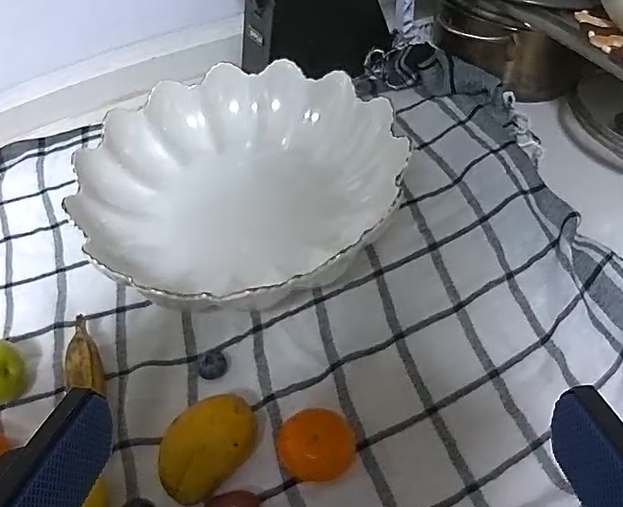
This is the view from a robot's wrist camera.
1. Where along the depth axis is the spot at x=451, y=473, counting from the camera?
approx. 313 mm
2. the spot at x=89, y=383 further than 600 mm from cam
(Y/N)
N
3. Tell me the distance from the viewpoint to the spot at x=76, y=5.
approx. 520 mm
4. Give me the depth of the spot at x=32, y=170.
approx. 532 mm
